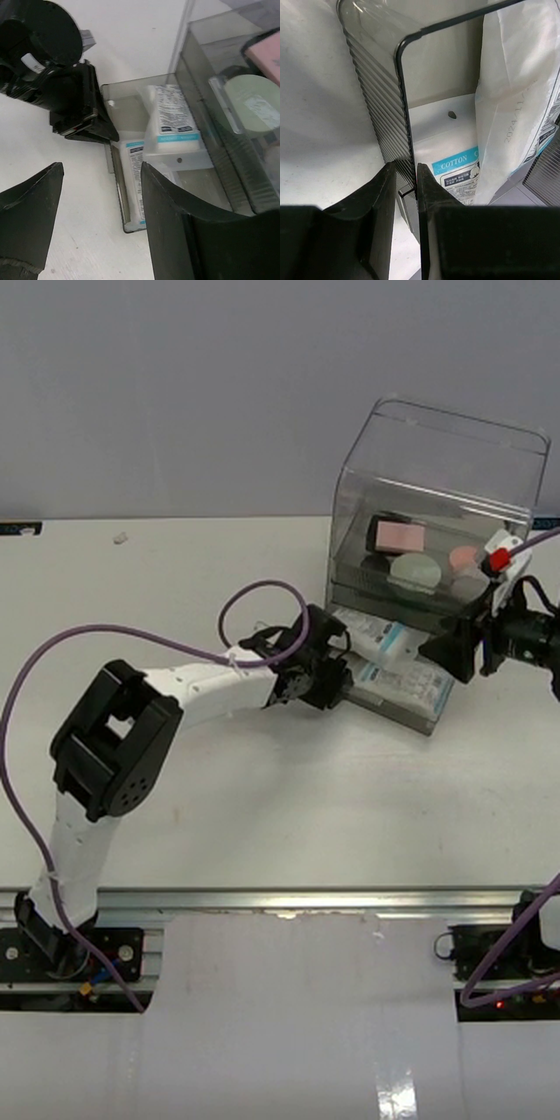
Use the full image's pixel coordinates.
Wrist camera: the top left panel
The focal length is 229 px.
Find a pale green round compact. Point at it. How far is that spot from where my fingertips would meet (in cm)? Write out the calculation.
Where the fingertips would meet: pixel (101, 169), depth ≈ 14.9 cm
Pale green round compact: pixel (250, 103), depth ≈ 27.0 cm
Ahead = object depth − fingertip depth = 27.0 − 14.9 = 12.1 cm
Right of the fingertips ≈ 17.3 cm
Down from the fingertips ≈ -6.5 cm
Straight-line distance = √(ahead² + right² + down²) = √(12.1² + 17.3² + (-6.5)²) = 22.1 cm
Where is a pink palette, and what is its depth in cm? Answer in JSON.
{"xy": [277, 55], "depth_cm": 28.1}
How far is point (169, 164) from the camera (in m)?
0.34
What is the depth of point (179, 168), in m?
0.34
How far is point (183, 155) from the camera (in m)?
0.34
